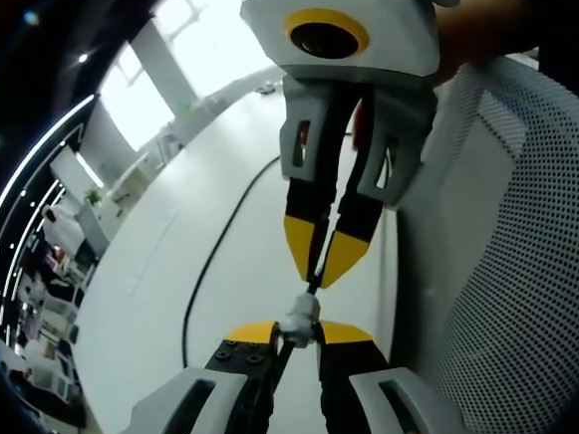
Q1. How far does the surface at (x=437, y=225) lie from the point of view of this shot?
A1. 185 millimeters

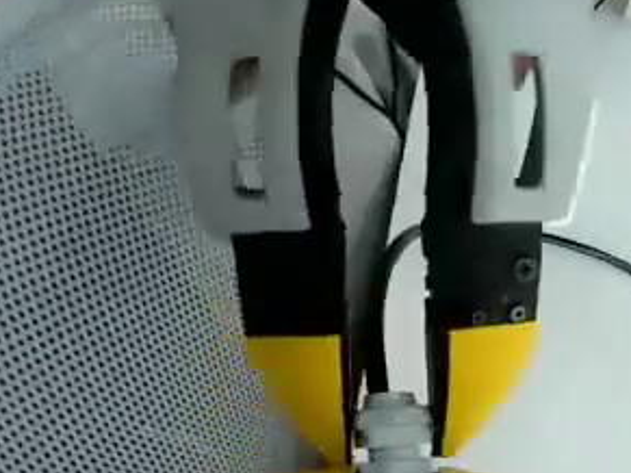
Q2. How far does the surface at (x=484, y=68) lie from the point of view of this shot?
A2. 74 millimeters

